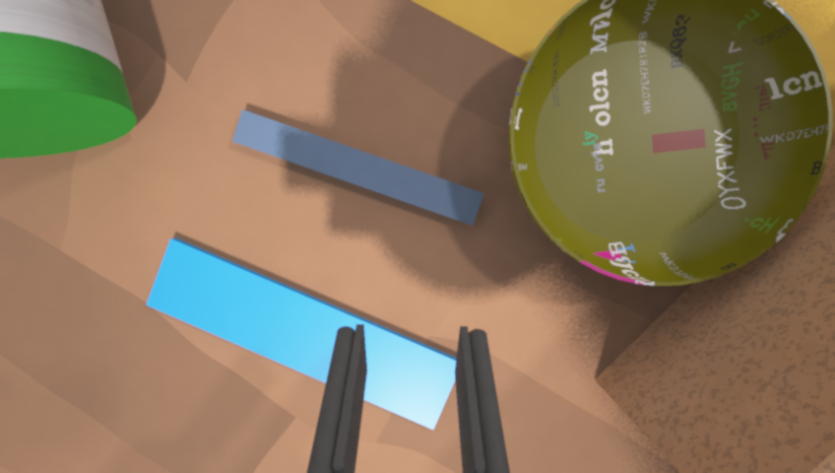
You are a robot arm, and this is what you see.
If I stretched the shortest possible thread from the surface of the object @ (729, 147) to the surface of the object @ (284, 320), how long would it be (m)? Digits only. 0.06
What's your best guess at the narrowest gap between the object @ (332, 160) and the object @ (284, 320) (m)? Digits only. 0.04
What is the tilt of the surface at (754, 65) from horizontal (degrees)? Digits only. 51
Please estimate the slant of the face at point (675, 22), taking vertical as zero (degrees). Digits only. 45
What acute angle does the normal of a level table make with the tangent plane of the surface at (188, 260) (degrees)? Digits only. 90
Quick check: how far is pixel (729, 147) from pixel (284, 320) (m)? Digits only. 0.17
